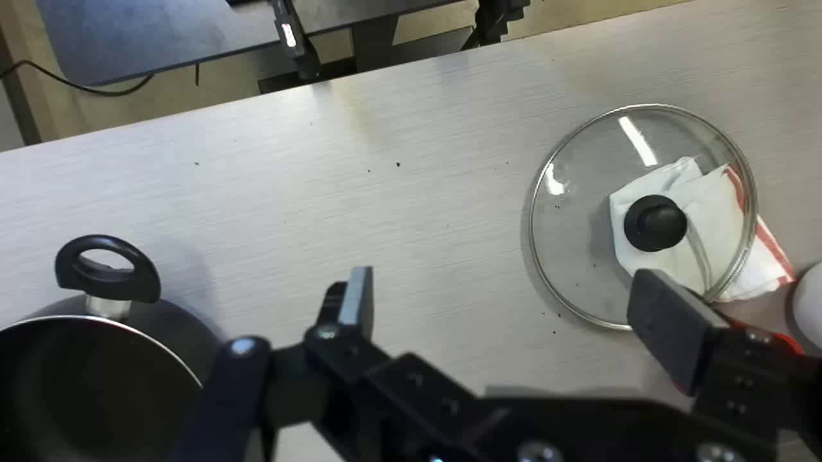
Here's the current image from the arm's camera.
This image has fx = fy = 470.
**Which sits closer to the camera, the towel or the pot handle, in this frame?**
The pot handle

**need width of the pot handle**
0.051 meters

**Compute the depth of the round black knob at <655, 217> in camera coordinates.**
0.493 meters

